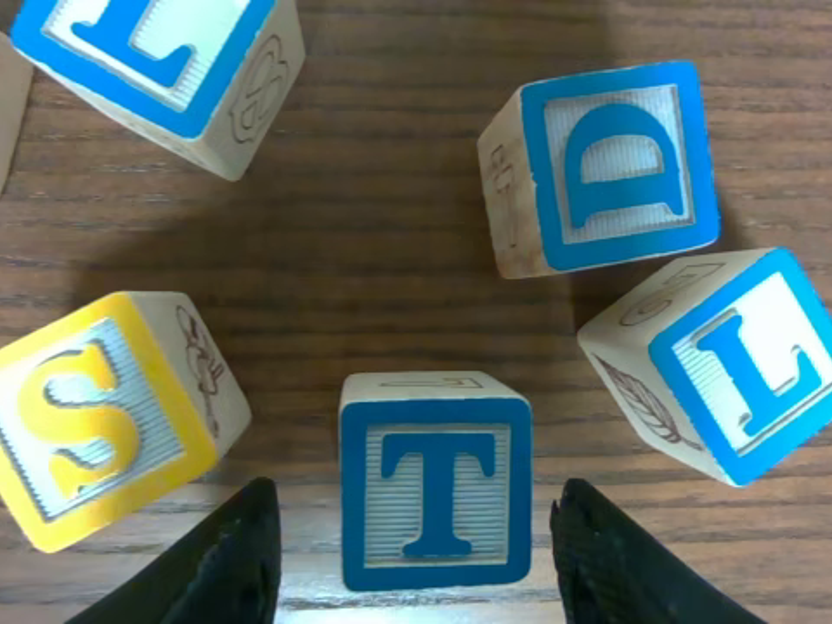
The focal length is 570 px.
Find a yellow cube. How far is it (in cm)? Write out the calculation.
Position in the image: (103, 409)
Opposite edges: (53, 325), (150, 501)
Size in pixels = √((150 − 53)² + (501 − 325)²) = 201 px
True size ≈ 3.0 cm
Distance = focal length × true size ÷ size in pixels = 570 × 3.0 ÷ 201 = 8.5 cm
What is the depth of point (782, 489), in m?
0.127
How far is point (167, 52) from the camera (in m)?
0.082
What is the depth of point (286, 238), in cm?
11.4
